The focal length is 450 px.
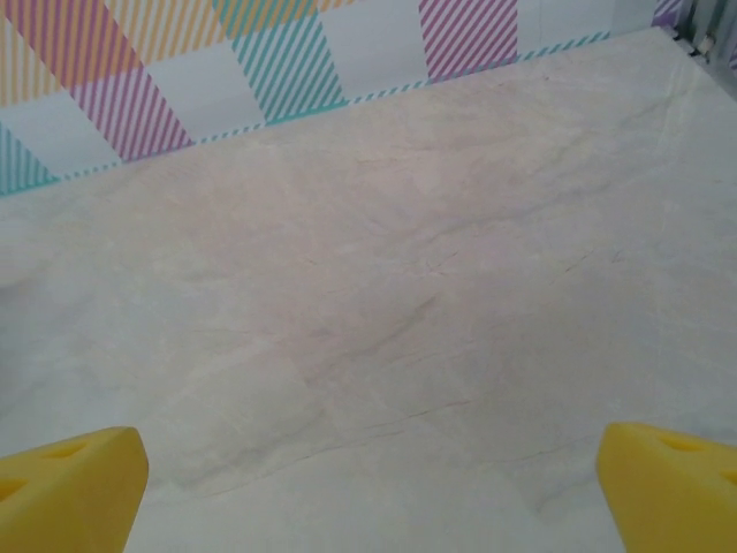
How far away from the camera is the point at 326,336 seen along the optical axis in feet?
0.951

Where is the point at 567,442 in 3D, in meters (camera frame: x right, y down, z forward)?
(0.099, 0.080, 0.219)

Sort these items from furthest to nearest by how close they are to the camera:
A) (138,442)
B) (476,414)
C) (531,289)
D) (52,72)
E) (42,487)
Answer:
1. (52,72)
2. (531,289)
3. (476,414)
4. (138,442)
5. (42,487)

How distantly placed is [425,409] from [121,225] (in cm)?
33.3

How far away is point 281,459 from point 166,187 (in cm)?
30.2

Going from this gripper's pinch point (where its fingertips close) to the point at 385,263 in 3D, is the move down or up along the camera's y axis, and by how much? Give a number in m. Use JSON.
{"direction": "up", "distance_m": 0.045}

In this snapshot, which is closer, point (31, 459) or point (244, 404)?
point (31, 459)

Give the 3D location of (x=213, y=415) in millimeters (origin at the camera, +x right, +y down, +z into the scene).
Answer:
(-91, 84, 275)

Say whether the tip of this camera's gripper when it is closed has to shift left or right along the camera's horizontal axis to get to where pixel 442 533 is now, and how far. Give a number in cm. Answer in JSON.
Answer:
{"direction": "right", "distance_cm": 3.6}

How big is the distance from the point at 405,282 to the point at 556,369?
0.106 metres

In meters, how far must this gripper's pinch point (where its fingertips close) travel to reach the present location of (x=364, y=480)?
0.155

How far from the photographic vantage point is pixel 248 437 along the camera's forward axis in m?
0.261

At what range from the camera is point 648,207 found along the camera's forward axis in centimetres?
28.8

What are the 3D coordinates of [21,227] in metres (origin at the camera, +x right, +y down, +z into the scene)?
(-0.349, -0.052, 0.457)

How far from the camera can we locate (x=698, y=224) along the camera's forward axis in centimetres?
27.3

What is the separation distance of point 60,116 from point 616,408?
0.551 meters

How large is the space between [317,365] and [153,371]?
11.8 cm

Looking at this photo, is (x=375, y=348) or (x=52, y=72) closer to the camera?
(x=375, y=348)

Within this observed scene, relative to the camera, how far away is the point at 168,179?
444 mm

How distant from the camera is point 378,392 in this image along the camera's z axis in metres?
0.259

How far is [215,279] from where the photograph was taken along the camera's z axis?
34.5cm

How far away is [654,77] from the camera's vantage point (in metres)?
0.362

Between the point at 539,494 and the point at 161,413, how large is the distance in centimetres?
22.4

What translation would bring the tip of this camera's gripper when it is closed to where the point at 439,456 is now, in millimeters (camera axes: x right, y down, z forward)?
(37, 56, 137)

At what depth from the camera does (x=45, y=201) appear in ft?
1.567

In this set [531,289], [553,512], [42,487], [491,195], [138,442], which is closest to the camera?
[42,487]

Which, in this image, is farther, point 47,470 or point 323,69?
point 323,69
